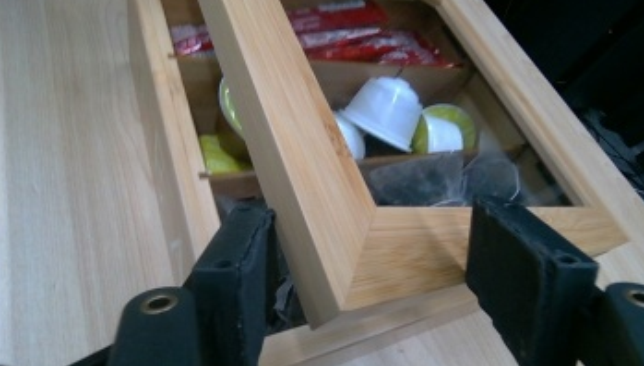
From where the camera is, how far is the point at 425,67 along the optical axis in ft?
0.870

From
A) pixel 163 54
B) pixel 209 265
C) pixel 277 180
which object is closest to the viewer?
pixel 209 265

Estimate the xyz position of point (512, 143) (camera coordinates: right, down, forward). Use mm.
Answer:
(128, -27, 266)

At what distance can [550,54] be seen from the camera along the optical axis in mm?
1466

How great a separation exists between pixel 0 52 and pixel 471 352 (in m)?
0.339

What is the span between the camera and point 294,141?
0.113 m

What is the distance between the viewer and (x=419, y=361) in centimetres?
22.7

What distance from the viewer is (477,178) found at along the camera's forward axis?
0.233 m

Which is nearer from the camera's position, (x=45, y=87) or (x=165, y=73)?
(x=165, y=73)

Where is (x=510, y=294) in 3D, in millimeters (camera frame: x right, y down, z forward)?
(38, 23, 78)

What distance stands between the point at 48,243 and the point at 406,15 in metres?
0.280

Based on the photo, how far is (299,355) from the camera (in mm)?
134

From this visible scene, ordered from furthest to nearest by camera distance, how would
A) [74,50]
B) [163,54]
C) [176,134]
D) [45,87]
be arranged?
1. [74,50]
2. [45,87]
3. [163,54]
4. [176,134]

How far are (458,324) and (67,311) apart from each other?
21.6cm

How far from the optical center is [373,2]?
0.284 m

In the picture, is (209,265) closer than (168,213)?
Yes

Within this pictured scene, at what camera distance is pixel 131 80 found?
27.1cm

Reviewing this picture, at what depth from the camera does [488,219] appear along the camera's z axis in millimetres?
88

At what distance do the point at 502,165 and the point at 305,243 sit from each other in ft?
0.596

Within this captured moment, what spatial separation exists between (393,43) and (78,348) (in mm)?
270

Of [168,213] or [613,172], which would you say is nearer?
[168,213]

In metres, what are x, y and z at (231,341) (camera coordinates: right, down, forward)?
(-0.016, 0.028, 0.070)

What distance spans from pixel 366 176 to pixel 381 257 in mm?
106
